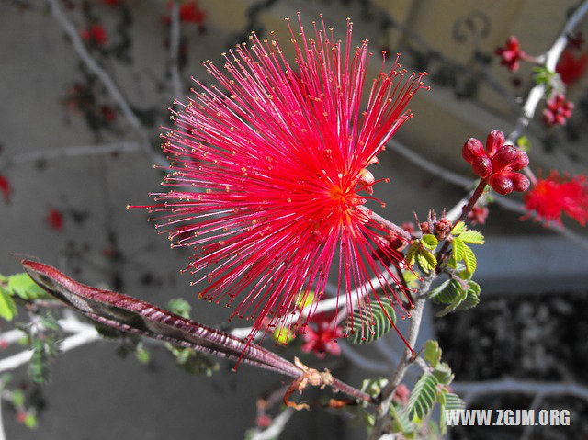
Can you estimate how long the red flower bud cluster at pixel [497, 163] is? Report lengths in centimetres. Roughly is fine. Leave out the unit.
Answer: 1
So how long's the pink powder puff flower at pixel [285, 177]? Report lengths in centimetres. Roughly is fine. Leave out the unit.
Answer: 5
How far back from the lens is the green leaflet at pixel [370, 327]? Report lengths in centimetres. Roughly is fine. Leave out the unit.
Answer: 12
